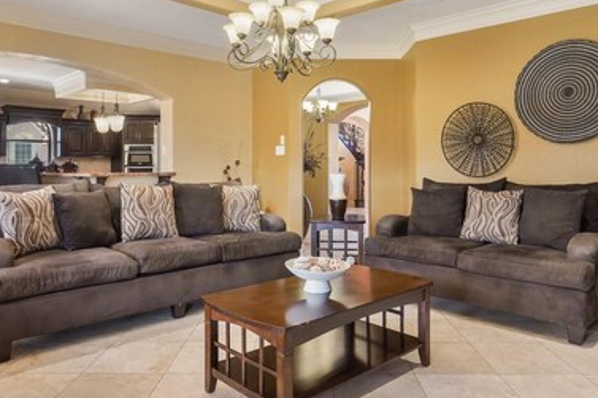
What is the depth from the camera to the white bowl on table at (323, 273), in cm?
243.9
